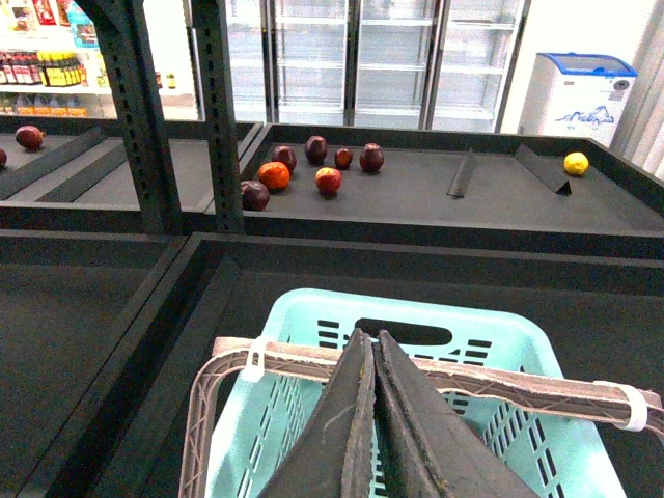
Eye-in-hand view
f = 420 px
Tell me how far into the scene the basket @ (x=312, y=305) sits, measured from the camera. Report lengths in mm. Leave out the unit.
474
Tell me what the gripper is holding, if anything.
The gripper doesn't appear to be holding anything.
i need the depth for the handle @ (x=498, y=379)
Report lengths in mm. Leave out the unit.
228
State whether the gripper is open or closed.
The gripper appears closed, with its two dark jaws meeting at the tip.
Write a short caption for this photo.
A robot gripper reaches over a pale mint-green basket in front of dark store bins with a few scattered pieces of fruit.
